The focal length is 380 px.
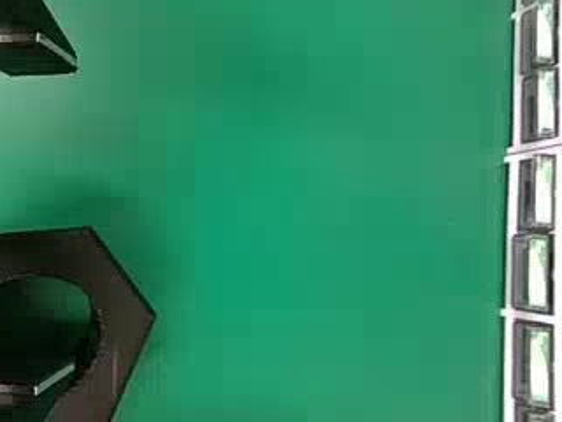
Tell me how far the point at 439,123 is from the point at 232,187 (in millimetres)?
225

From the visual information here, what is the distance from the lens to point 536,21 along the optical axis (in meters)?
0.414

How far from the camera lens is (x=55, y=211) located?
0.191 m

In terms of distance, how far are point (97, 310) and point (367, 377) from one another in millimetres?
217

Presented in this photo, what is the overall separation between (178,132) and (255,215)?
72 mm

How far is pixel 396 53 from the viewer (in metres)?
0.337

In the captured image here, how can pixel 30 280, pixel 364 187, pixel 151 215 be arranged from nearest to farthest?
pixel 30 280 → pixel 151 215 → pixel 364 187

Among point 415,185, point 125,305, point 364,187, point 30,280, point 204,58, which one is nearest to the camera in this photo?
point 125,305

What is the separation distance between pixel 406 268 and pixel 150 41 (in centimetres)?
25.8

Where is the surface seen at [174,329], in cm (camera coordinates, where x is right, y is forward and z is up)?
(-6.3, 21.8, -7.0)

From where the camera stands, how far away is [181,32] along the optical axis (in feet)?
0.769

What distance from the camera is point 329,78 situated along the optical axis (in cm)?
29.4

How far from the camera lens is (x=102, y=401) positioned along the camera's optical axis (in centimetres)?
15.3

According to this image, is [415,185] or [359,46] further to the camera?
[415,185]

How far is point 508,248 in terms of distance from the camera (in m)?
0.397

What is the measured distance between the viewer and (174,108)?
228mm

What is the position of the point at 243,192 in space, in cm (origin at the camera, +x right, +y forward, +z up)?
(-2.5, 24.9, 1.2)

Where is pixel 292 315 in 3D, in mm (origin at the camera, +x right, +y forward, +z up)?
(7, 262, -72)

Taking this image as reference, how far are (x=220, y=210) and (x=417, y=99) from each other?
0.218 meters

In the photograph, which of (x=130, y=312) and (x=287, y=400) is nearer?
(x=130, y=312)

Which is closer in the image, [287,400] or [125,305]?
[125,305]

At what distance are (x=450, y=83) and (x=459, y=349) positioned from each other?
25.1 centimetres

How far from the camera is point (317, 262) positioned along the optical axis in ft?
0.905
